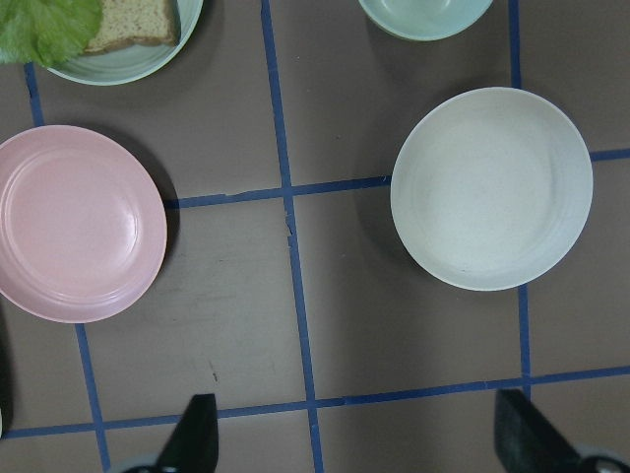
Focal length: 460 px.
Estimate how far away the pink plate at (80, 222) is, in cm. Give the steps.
Actual span ≈ 19.8 cm
Edges: (83, 128), (83, 322)
Span in pixels = 322 - 128 = 194 px
Depth = focal length * actual span / span in pixels = 460 * 19.8 / 194 = 46.9 cm
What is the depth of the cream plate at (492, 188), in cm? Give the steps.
Actual span ≈ 20.0 cm
Edges: (429, 273), (554, 106)
Span in pixels = sqrt((554 - 429)^2 + (273 - 106)^2) = 209 px
Depth = focal length * actual span / span in pixels = 460 * 20.0 / 209 = 44.0 cm
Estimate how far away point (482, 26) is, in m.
0.454
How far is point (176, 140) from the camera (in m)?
0.468
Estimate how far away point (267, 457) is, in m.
0.523
